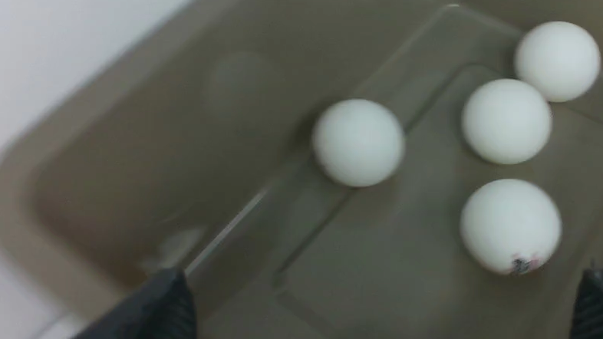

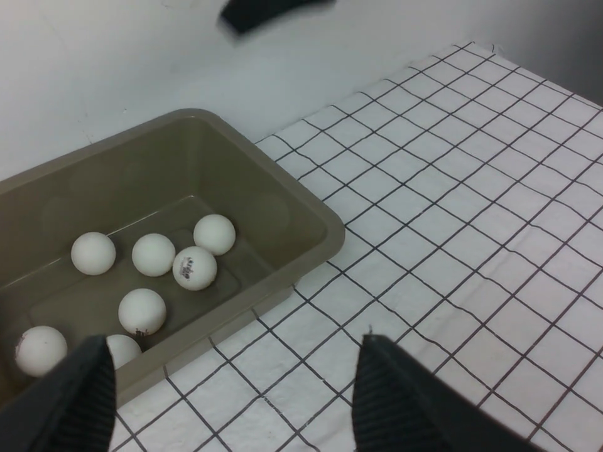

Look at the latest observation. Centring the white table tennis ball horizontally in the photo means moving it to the right.
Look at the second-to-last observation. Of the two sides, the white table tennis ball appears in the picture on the right.
